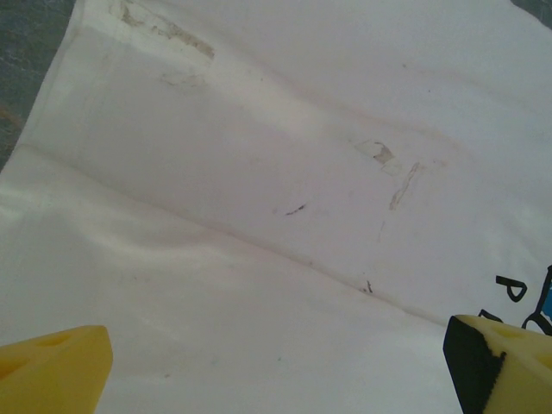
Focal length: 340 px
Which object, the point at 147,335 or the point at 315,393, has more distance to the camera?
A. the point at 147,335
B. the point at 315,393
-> B. the point at 315,393
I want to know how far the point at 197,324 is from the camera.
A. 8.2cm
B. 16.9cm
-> B. 16.9cm
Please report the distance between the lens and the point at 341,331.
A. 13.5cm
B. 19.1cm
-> B. 19.1cm
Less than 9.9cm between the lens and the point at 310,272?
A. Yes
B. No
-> B. No
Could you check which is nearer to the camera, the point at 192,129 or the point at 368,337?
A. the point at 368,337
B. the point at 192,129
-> B. the point at 192,129
